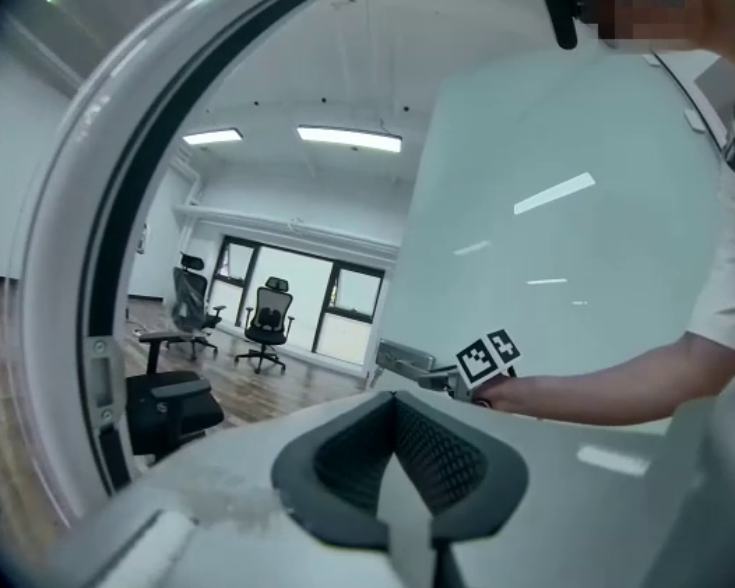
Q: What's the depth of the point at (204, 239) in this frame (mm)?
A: Depth: 3651 millimeters.
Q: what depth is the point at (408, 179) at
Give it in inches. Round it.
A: Maybe 122 inches.
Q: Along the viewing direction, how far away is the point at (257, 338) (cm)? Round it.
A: About 236 centimeters from the camera.
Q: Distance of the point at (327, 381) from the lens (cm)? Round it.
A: The depth is 268 centimeters.
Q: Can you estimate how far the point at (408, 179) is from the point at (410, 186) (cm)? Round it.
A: approx 12 centimeters
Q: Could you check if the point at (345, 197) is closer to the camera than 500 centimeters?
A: yep
